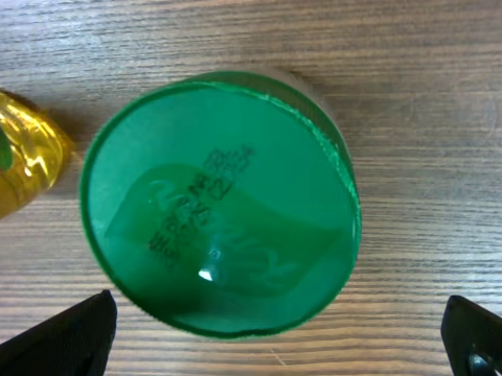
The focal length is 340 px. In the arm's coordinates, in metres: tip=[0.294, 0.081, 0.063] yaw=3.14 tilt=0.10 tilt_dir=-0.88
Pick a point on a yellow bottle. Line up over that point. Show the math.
Yellow bottle: at (8, 146)
Where the gripper would land: (278, 311)
Gap right in the image ≈ -0.115 m
Gap up in the image ≈ 0.034 m
Image right, in the arm's axes = (cos(yaw), sin(yaw)) = (cos(3.14), sin(3.14)) = (-1.000, 0.002)
Image up, in the arm's axes = (-sin(yaw), cos(yaw)) = (-0.002, -1.000)
Move = gap right · image right + gap up · image up = -0.115 · (-1.000, 0.002) + 0.034 · (-0.002, -1.000) = (0.115, -0.034) m
Target = tip + move = (0.294, 0.081) + (0.115, -0.034) = (0.409, 0.047) m
Distance to move = √(0.115² + (-0.034)²) = 0.120 m
Already lined up (within 0.02 m)? 0.120 ≥ 0.02, so no
